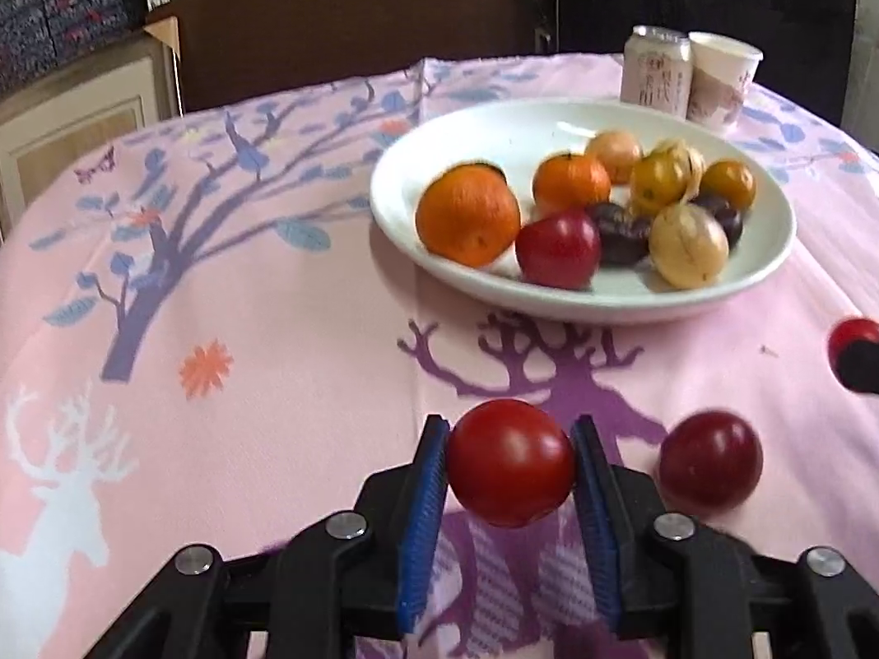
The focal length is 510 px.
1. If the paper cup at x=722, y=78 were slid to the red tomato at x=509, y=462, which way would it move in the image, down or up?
Down.
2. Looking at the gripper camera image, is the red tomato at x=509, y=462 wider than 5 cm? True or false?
False.
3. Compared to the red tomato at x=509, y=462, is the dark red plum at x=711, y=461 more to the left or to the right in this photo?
Right.
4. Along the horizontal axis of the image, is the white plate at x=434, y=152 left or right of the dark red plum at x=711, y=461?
Left.
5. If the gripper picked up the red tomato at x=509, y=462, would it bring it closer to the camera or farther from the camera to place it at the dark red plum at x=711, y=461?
Farther.
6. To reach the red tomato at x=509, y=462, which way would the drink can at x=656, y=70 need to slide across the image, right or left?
Left.
